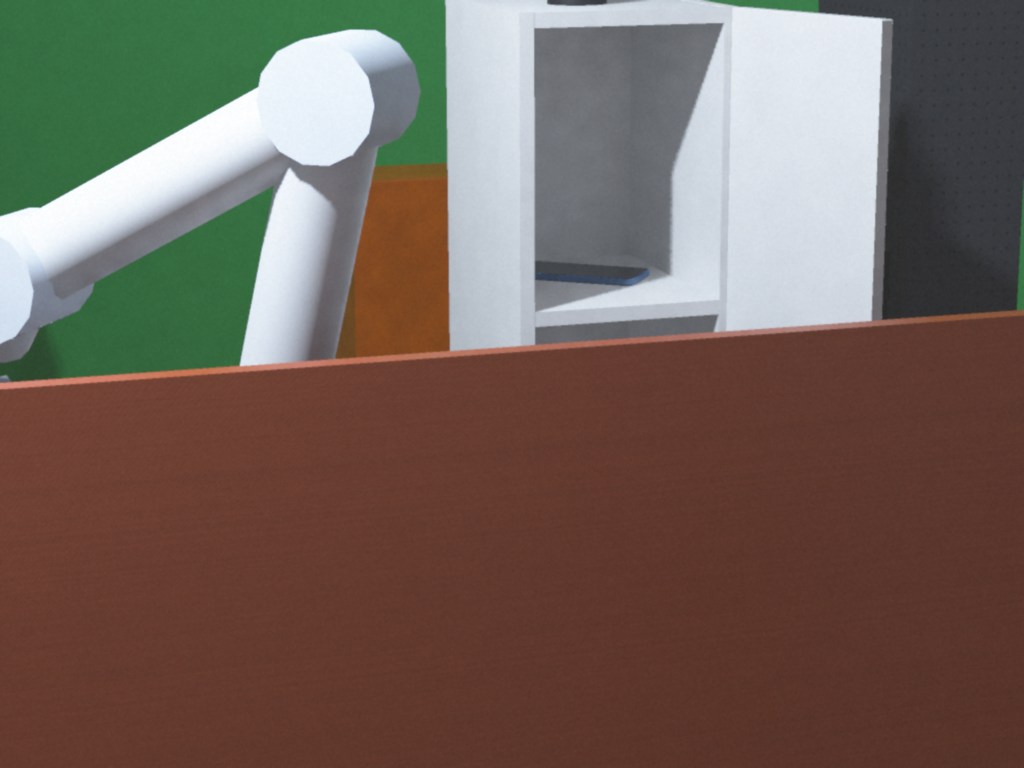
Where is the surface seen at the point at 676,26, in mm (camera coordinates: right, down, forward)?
(181, -393, 2351)

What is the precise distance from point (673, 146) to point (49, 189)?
3.262 metres

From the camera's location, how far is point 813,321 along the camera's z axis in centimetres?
218.2

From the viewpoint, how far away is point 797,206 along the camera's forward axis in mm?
2178

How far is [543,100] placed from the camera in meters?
2.479

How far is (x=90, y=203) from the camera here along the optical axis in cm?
185.2

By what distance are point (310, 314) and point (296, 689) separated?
0.326m

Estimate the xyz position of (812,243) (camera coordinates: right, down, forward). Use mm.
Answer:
(305, -142, 2167)

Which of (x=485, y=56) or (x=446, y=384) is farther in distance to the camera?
(x=485, y=56)

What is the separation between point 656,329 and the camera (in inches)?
97.75

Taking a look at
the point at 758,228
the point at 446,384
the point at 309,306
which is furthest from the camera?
the point at 758,228

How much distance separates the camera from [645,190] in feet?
8.148

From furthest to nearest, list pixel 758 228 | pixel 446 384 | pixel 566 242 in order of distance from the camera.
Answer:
pixel 566 242 → pixel 758 228 → pixel 446 384

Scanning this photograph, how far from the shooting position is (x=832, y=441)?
6.066 feet

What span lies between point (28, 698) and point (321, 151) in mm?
506

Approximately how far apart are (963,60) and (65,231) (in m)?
1.500

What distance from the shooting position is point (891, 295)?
9.876 feet

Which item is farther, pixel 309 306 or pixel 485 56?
pixel 485 56

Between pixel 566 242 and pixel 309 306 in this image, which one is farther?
pixel 566 242

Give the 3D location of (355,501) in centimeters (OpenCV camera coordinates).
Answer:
(-12.7, 9.5, 173.6)

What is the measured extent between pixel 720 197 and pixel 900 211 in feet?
2.521

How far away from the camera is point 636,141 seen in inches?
98.44

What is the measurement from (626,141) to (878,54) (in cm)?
51.7
